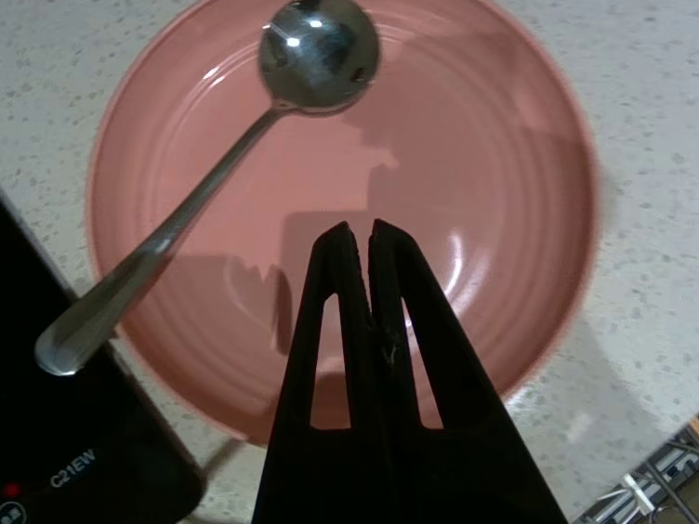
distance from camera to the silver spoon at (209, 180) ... 23.3 cm
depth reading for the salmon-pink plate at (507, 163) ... 23.8 cm
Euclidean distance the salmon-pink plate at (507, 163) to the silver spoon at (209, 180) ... 11.5 cm
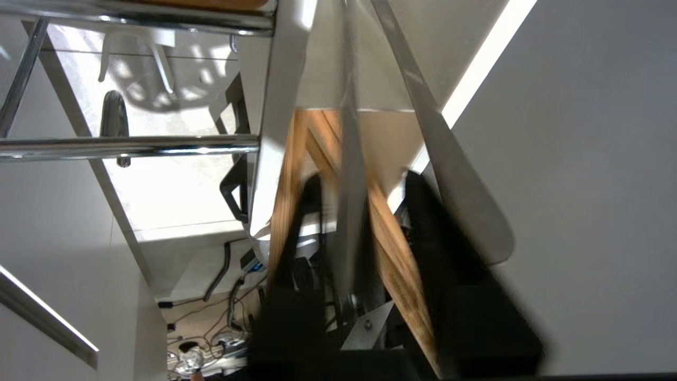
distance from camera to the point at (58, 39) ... 60.2 cm
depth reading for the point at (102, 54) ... 64.2 cm
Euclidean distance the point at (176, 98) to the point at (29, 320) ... 49.4 cm
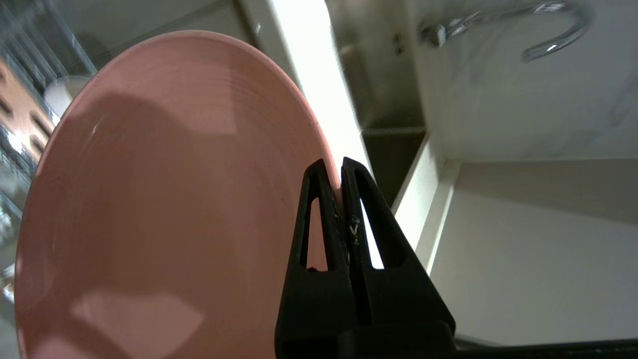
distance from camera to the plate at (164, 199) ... 18.6 cm
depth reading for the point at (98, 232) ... 19.2 cm
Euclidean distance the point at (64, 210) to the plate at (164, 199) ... 5.9 cm
